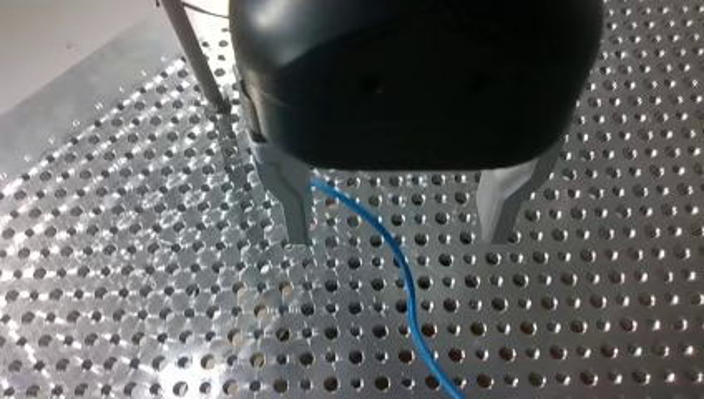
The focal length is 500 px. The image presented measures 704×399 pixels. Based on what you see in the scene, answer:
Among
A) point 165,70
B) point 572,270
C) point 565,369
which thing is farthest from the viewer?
point 165,70

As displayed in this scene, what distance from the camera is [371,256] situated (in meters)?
0.314

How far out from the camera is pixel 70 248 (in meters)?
0.328

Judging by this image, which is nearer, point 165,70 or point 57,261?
point 57,261

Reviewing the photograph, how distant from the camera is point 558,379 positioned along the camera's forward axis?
280mm

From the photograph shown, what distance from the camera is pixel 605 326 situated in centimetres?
28.9

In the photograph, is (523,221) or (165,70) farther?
(165,70)

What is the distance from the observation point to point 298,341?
0.965 ft

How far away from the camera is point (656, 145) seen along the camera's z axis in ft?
1.110

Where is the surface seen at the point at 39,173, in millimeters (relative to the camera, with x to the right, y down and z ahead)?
(-221, -29, 352)

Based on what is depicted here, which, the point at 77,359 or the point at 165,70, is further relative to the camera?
the point at 165,70

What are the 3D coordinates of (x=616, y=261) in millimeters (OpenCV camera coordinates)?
(156, 28, 305)

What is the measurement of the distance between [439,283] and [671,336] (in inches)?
5.21

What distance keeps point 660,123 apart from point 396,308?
8.77 inches

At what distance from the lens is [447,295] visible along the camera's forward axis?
0.989 ft

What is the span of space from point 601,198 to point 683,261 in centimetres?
5.9

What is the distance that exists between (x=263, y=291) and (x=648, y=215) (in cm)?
24.4

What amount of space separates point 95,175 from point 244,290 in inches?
5.44

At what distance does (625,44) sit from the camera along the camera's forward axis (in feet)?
1.235

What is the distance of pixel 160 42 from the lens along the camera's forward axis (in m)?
0.399

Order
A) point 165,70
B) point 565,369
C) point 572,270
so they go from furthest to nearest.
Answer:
point 165,70 → point 572,270 → point 565,369

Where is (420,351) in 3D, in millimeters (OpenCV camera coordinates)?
(36, 78, 288)

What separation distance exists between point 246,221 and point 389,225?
9.3cm
